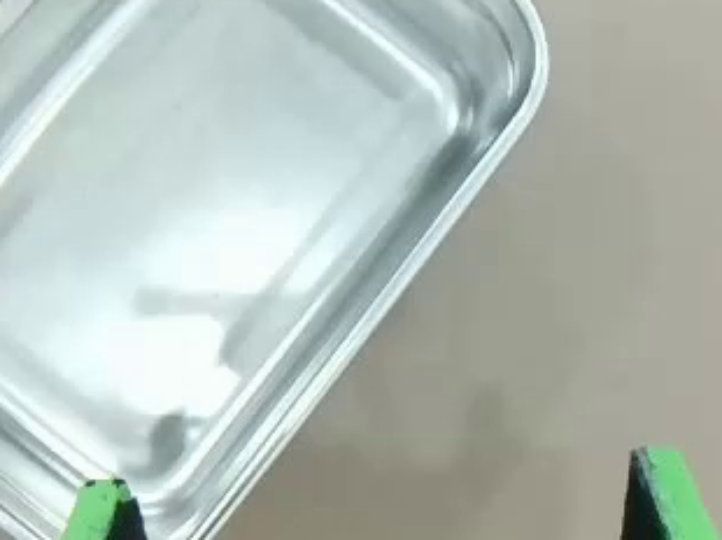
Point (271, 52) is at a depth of 10 in.
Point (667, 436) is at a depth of 10 in.
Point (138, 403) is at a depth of 9 in.
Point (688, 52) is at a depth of 11 in.
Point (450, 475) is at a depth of 10 in.
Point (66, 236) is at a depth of 10 in.
